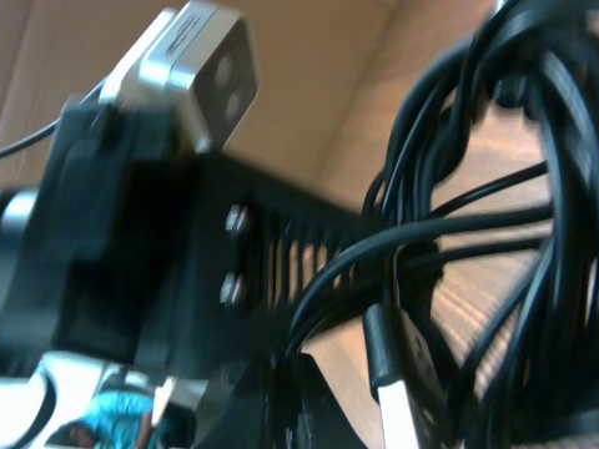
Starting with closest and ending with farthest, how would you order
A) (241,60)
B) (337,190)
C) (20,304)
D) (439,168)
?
(20,304) < (439,168) < (241,60) < (337,190)

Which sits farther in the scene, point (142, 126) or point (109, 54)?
point (109, 54)

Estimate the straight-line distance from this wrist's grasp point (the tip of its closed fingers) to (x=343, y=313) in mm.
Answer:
23

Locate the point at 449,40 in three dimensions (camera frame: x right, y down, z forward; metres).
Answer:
(0.204, -0.250, 0.553)

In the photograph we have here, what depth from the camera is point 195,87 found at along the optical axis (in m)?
0.13

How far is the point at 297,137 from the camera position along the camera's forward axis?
81.3 cm

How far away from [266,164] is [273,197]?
70.6 cm

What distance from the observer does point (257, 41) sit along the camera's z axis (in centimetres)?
75.5

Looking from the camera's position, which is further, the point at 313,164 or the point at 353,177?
the point at 313,164

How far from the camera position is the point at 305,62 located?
78.2cm

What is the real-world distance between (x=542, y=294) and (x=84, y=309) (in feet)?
0.32

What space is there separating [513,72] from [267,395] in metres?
0.09

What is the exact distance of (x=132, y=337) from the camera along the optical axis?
9.9 centimetres

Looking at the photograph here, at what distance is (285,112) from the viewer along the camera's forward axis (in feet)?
2.61

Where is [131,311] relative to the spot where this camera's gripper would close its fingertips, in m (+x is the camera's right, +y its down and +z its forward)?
(-0.038, -0.013, 0.004)

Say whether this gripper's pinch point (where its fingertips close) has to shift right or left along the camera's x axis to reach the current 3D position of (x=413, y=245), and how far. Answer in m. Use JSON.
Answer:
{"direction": "right", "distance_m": 0.036}

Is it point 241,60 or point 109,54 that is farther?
point 109,54

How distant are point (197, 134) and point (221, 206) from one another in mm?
46

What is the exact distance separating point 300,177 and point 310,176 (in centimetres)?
2.1

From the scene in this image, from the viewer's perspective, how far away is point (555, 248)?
0.266ft

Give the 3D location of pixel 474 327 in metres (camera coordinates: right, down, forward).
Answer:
(0.144, 0.085, 0.338)

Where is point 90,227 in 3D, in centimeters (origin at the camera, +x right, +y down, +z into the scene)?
(-4.6, 0.1, 8.7)

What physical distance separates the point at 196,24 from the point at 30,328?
0.11 m

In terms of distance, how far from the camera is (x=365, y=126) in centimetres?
70.4

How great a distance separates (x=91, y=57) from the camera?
2.358ft

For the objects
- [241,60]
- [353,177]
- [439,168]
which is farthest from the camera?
[353,177]
